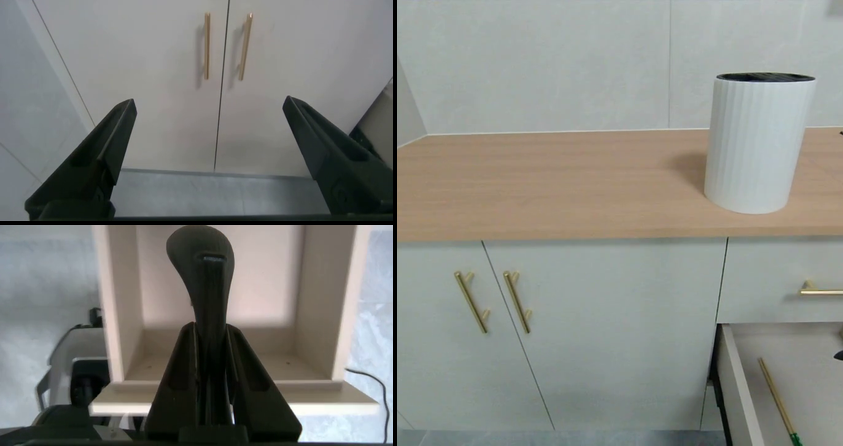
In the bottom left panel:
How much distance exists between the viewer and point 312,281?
14.50 inches

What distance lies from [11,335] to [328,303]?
1.25 meters

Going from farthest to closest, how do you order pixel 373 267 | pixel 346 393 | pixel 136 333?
pixel 373 267
pixel 136 333
pixel 346 393

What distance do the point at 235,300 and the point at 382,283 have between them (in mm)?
757

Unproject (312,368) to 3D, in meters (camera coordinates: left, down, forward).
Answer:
(-0.210, 0.060, 0.359)

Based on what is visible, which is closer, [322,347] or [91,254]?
[322,347]

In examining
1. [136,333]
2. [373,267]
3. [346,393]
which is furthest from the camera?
[373,267]

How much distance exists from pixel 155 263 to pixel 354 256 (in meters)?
0.33

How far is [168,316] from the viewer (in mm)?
435

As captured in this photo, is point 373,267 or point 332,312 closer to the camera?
point 332,312

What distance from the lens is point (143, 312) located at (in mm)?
428

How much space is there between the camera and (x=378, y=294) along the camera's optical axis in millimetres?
801

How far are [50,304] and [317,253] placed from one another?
3.336ft

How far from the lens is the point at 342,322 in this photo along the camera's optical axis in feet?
0.95

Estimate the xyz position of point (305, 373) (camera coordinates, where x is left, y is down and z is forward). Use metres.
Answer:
(-0.186, 0.066, 0.339)

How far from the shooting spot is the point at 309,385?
310 mm

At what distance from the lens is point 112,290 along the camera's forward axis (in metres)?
0.29

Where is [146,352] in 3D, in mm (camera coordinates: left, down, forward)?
(107, 38, 437)

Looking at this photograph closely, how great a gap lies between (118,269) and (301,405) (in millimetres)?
331

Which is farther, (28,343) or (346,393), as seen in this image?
(28,343)

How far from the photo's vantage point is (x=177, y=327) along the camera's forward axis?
438 mm

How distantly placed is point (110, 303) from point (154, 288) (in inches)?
5.80

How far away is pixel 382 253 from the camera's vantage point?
0.77m
